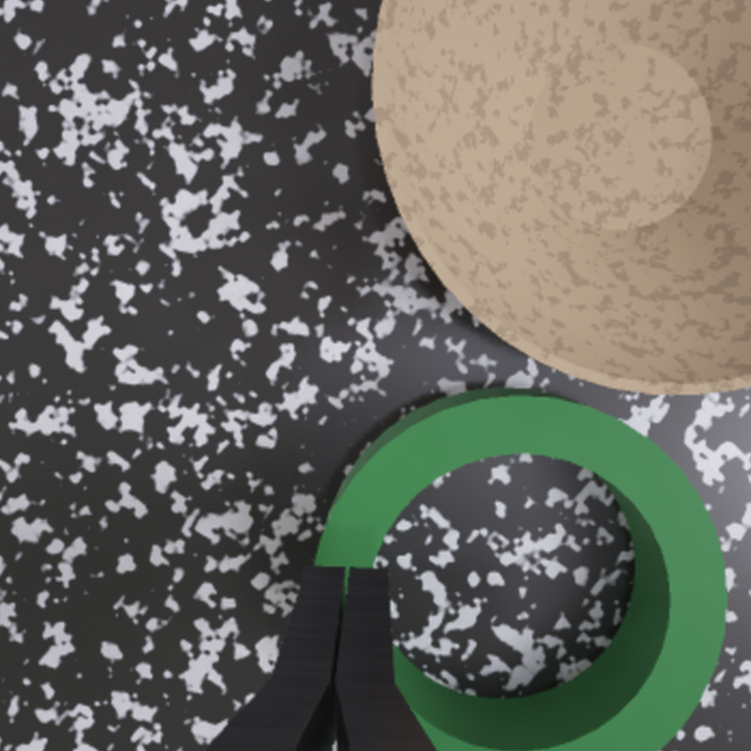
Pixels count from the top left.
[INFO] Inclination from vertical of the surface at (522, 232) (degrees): 49
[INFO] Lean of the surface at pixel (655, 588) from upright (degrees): 0
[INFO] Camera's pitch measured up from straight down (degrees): 4
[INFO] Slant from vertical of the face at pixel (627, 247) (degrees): 51
